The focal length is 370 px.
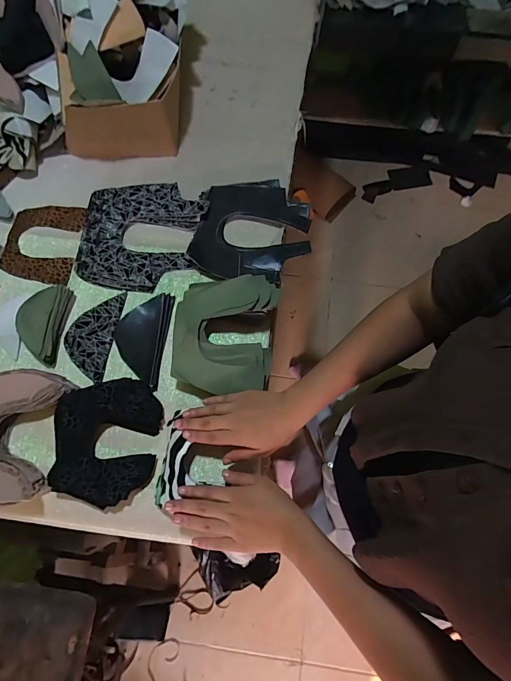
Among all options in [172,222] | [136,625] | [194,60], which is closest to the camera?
[172,222]

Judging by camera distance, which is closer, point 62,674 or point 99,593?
point 62,674

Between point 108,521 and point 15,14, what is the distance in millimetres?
806

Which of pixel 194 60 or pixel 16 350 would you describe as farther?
pixel 194 60

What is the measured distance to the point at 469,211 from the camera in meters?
1.449

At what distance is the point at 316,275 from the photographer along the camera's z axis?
54.10 inches

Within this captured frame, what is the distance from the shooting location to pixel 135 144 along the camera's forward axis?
65.0 centimetres

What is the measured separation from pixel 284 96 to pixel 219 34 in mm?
242

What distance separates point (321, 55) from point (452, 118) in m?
0.499

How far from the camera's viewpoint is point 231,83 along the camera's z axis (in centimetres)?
73.6

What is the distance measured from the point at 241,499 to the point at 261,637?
0.882 metres

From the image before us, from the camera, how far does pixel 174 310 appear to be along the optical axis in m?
0.586

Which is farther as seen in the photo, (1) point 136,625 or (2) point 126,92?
(1) point 136,625

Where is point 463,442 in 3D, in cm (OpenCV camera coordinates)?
(12.9, 6.3, 23.2)

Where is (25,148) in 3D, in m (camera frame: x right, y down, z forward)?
(-0.392, -0.327, 0.637)

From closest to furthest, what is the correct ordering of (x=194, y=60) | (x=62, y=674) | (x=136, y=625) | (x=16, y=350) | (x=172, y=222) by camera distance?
(x=62, y=674) → (x=16, y=350) → (x=172, y=222) → (x=194, y=60) → (x=136, y=625)

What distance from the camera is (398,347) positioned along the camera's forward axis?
43.5 cm

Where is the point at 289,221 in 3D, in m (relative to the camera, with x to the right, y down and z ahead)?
(0.056, -0.200, 0.627)

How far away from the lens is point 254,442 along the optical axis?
18.57 inches

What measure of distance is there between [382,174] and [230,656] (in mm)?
1720

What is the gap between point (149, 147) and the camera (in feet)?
2.166

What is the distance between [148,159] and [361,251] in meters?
0.933

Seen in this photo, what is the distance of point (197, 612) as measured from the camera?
3.459 ft
